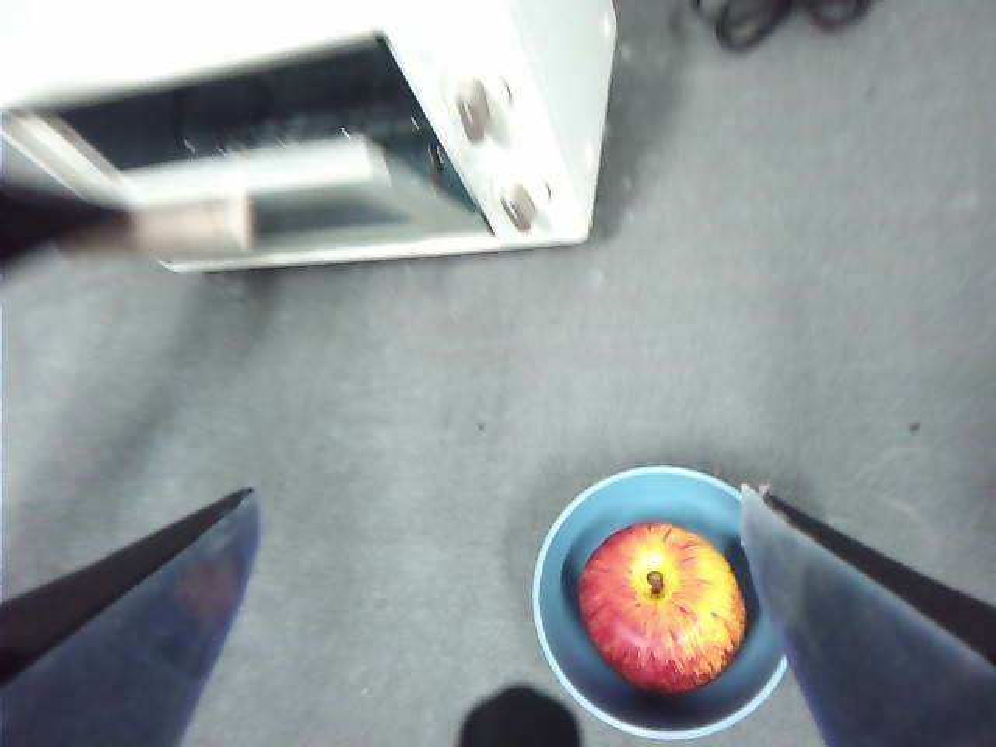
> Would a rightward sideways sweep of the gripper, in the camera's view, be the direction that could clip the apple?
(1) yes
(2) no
1
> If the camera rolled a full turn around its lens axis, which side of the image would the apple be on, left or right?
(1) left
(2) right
2
